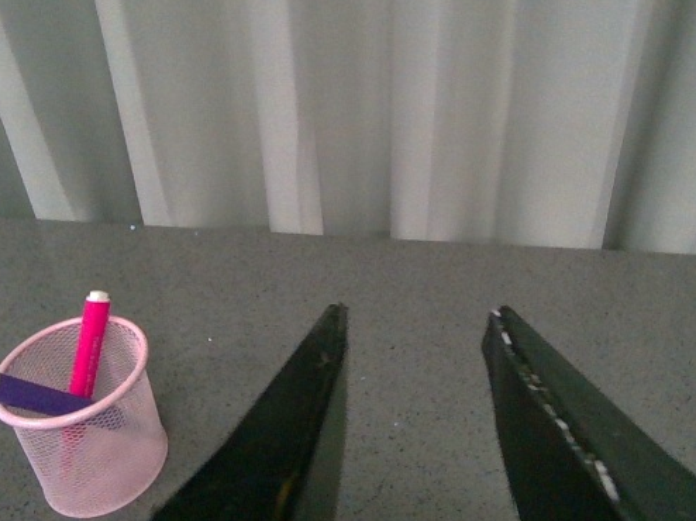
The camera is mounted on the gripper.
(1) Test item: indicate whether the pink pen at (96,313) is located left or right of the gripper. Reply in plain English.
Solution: Left!
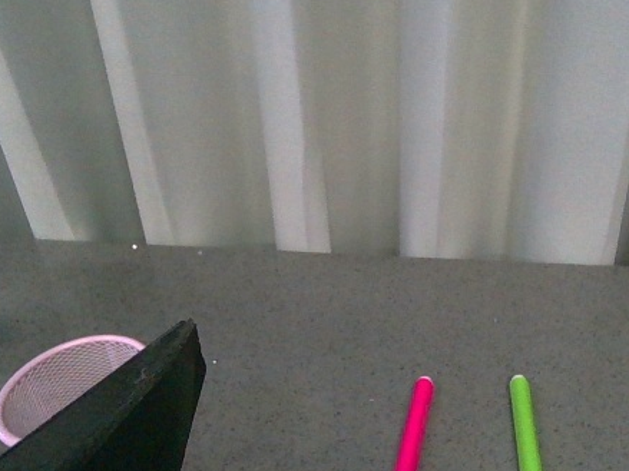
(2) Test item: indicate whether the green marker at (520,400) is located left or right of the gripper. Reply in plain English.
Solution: Right!
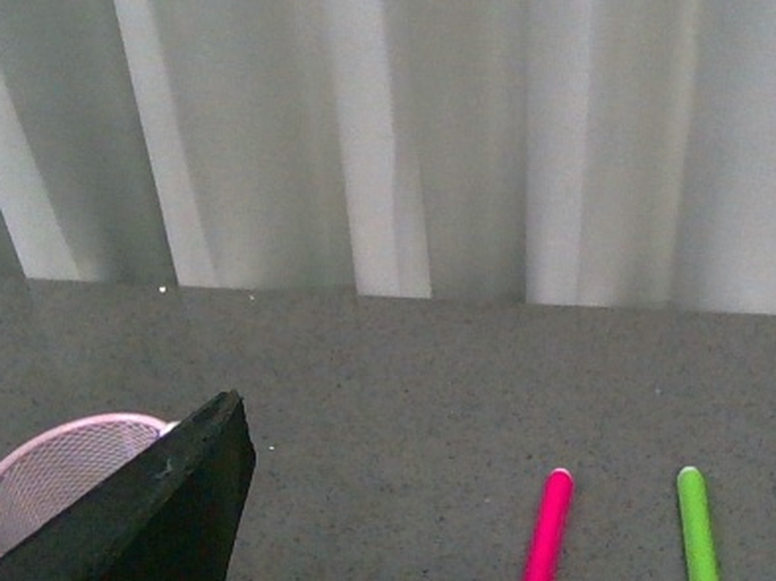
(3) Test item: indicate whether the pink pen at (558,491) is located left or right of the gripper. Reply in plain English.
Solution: Right!
